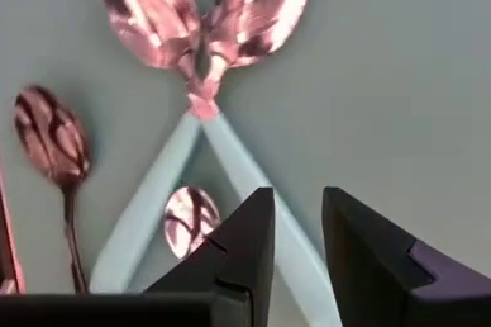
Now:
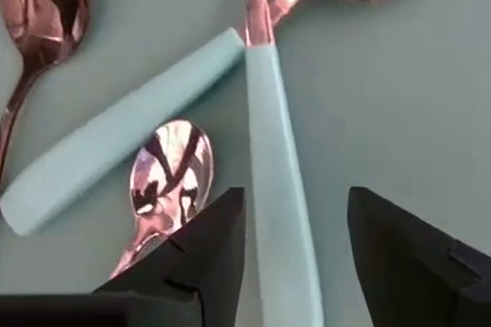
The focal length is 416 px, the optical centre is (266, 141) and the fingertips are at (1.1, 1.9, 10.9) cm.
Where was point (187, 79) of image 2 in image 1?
[172, 161]
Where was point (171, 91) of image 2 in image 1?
[166, 175]
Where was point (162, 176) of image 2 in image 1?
[186, 231]
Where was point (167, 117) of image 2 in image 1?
[170, 191]
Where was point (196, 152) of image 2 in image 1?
[201, 211]
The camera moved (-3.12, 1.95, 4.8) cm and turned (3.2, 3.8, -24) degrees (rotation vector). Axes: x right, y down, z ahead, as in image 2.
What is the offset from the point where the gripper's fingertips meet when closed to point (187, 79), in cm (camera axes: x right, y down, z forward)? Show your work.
Same point in image 1: (172, 161)
Lens distortion: small
Corrected for the turn = (172, 161) rotated by (-3.2, -3.8, 24) degrees = (138, 138)
Shift in y = 138 - 79 = 59 px
Pixels from centre = 138 - 141 = -3 px
Depth = (focal length * move down - pixels from centre * move ahead) / shift = (416 * 1.95 - (-3) * 4.8) / 59 = (811.2 - (-14.4)) / 59 = 825.6 / 59 = 14.0 cm
Right of the camera = (x - centre x) * depth / focal length = (187 - 266) * 14.0 / 416 = -2.7 cm
Down from the camera = (y - centre y) * depth / focal length = (79 - 141) * 14.0 / 416 = -2.1 cm
From the fingertips = (right, down, depth) - fingertips = (-2.7, -2.1, 14.0) - (1.1, 1.9, 10.9) = (-3.8, -4.0, 3.1) cm
Would the fingertips close on that exact spot? no
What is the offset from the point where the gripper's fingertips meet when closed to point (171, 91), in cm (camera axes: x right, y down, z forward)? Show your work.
Same point in image 1: (166, 175)
Lens distortion: small
Corrected for the turn = (166, 175) rotated by (-3.2, -3.8, 24) degrees = (126, 148)
Shift in y = 148 - 91 = 57 px
Pixels from centre = 148 - 141 = 7 px
Depth = (focal length * move down - pixels from centre * move ahead) / shift = (416 * 1.95 - 7 * 4.8) / 57 = (811.2 - 33.6) / 57 = 777.6 / 57 = 13.6 cm
Right of the camera = (x - centre x) * depth / focal length = (171 - 266) * 13.6 / 416 = -3.1 cm
Down from the camera = (y - centre y) * depth / focal length = (91 - 141) * 13.6 / 416 = -1.6 cm
From the fingertips = (right, down, depth) - fingertips = (-3.1, -1.6, 13.6) - (1.1, 1.9, 10.9) = (-4.2, -3.5, 2.7) cm
Would the fingertips close on that exact spot? no
